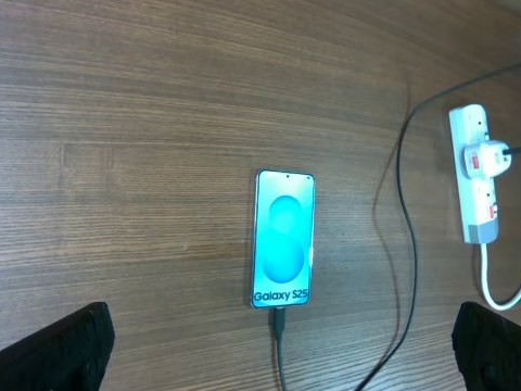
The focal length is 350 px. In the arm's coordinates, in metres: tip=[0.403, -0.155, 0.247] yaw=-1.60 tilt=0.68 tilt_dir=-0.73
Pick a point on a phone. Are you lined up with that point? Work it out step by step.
Phone: pixel (283, 200)
Going straight down, the gripper lands at: (154, 242)
Error right in the picture ~ 0.131 m
Error up in the picture ~ 0.043 m
Picture right, in the arm's axes = (cos(yaw), sin(yaw)) = (cos(-1.60), sin(-1.60)) = (-0.029, -1.000)
Picture up, in the arm's axes = (-sin(yaw), cos(yaw)) = (1.000, -0.029)
Move = error right * picture right + error up * picture up = 0.131 * (-0.029, -1.000) + 0.043 * (1.000, -0.029) = (0.039, -0.132) m
Target = tip + move = (0.403, -0.155) + (0.039, -0.132) = (0.442, -0.287) m
Length of the move = sqrt(0.039**2 + (-0.132)**2) = 0.138 m
Lined up (within 0.02 m)? 0.138 >= 0.02, so no
